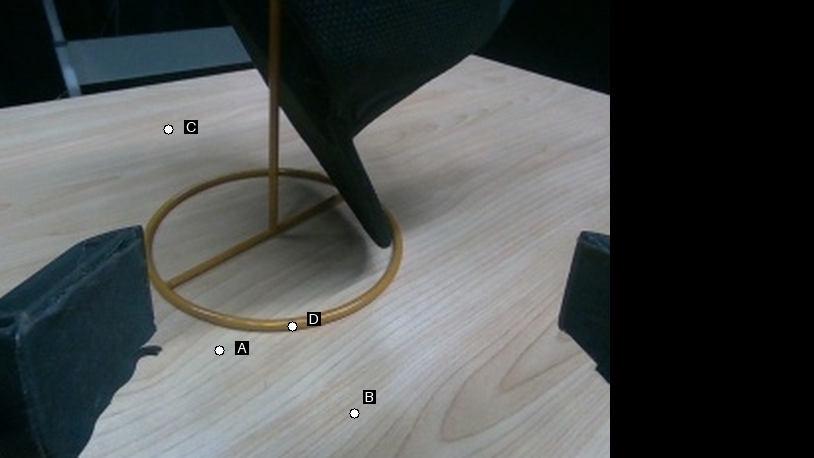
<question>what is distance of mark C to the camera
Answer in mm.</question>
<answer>approximately 406 mm</answer>
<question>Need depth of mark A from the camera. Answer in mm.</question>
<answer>approximately 201 mm</answer>
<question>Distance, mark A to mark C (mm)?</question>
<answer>approximately 269 mm</answer>
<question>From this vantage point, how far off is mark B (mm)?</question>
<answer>approximately 176 mm</answer>
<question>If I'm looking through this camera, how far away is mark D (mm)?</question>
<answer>approximately 211 mm</answer>
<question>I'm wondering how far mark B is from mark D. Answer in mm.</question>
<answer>approximately 52 mm</answer>
